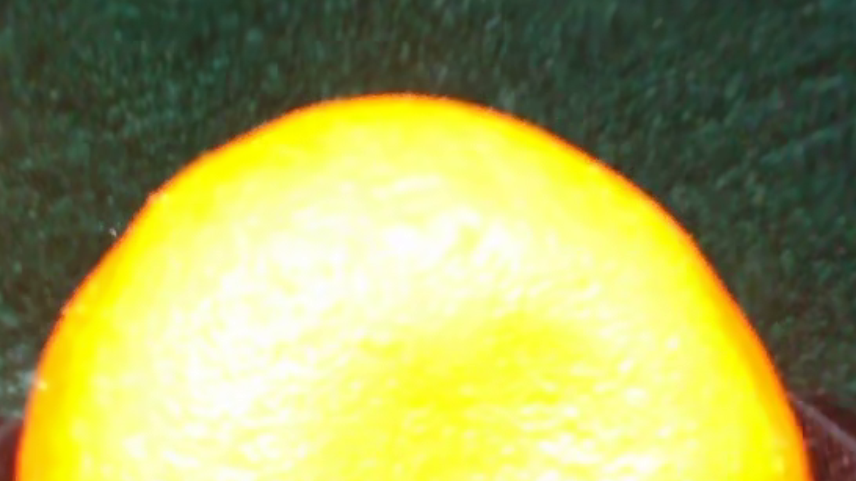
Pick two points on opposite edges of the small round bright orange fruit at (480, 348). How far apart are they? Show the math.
Real size ≈ 6.5 cm
Endpoints: (46, 348), (762, 348)
Size in pixels = 762 − 46 = 716 px
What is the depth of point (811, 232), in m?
0.137
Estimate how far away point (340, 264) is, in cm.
7.8
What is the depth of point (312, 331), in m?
0.076
